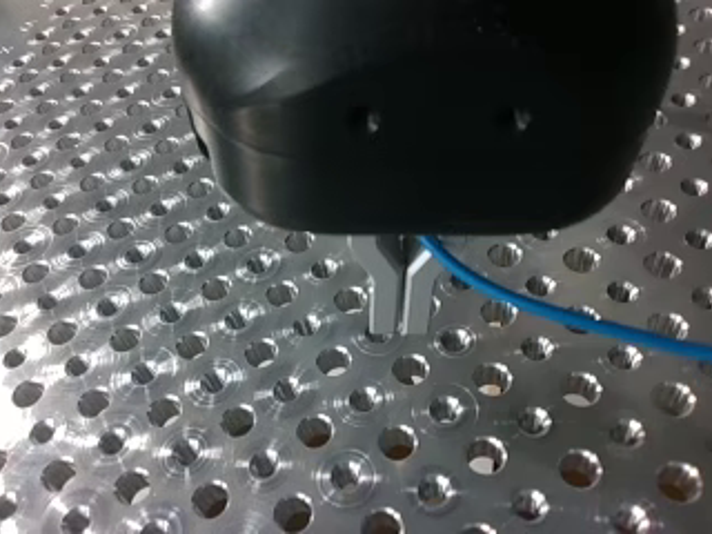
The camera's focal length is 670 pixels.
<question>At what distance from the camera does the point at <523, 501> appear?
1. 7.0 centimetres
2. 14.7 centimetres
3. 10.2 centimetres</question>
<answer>2.</answer>
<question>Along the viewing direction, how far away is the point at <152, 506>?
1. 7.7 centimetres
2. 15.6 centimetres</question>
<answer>2.</answer>
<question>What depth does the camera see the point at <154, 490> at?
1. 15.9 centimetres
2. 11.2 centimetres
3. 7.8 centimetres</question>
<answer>1.</answer>
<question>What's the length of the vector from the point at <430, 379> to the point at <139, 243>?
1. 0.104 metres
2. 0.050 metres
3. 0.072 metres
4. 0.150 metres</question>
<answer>1.</answer>
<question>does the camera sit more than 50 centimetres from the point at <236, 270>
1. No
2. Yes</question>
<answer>1.</answer>
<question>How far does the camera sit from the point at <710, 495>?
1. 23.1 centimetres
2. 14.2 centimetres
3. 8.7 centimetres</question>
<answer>2.</answer>
